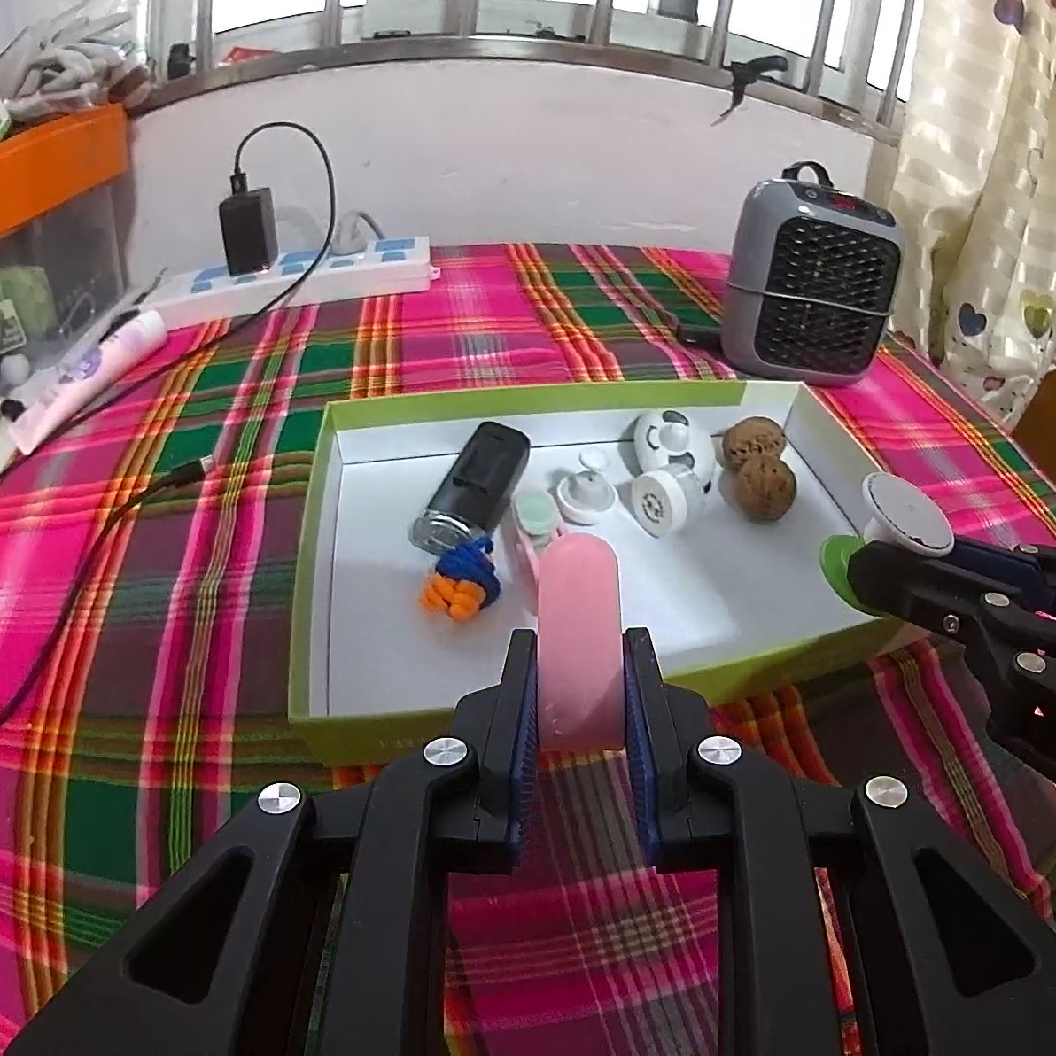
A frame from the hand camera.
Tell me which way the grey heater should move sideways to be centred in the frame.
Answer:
Left
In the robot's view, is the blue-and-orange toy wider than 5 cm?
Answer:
No
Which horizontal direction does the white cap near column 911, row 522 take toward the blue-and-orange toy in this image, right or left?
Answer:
Left
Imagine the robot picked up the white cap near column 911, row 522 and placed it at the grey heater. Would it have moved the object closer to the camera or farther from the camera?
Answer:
Farther
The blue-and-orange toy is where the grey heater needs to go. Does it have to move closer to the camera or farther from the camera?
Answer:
Closer
